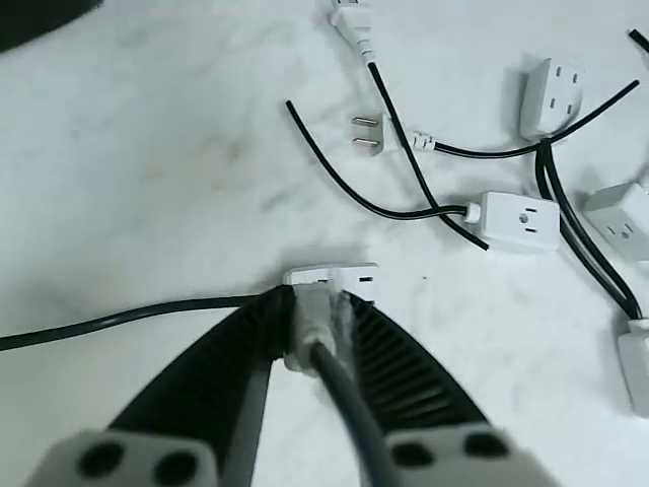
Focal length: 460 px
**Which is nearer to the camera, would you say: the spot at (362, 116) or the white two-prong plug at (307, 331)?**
The white two-prong plug at (307, 331).

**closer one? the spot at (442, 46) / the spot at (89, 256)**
The spot at (89, 256).

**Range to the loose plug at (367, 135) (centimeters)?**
About 26.8 cm.

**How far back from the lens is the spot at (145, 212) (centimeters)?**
About 23.4 cm.

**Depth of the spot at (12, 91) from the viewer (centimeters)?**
About 23.0 cm.

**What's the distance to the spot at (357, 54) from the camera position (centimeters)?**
About 27.7 cm.

